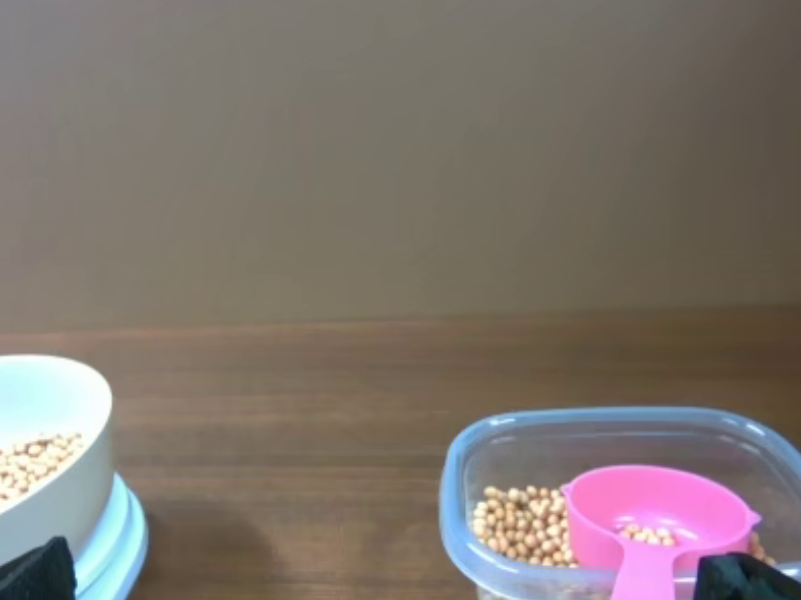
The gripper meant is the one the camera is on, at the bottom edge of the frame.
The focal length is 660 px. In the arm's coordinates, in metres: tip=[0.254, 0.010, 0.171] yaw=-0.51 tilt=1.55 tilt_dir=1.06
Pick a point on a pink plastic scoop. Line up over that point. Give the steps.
Pink plastic scoop: at (655, 497)
Going straight down, the gripper lands: below the image
Error right in the image ≈ 0.113 m
Error up in the image ≈ 0.175 m
Image right, in the arm's axes = (cos(yaw), sin(yaw)) = (cos(-0.51), sin(-0.51)) = (0.873, -0.488)
Image up, in the arm's axes = (-sin(yaw), cos(yaw)) = (0.488, 0.873)
Move = error right * image right + error up * image up = 0.113 * (0.873, -0.488) + 0.175 * (0.488, 0.873) = (0.184, 0.098) m
Target = tip + move = (0.254, 0.010) + (0.184, 0.098) = (0.438, 0.108) m
Distance to move = sqrt(0.184^2 + 0.098^2) = 0.208 m
Lined up before the move (within 0.02 m)? 0.208 >= 0.02, so no
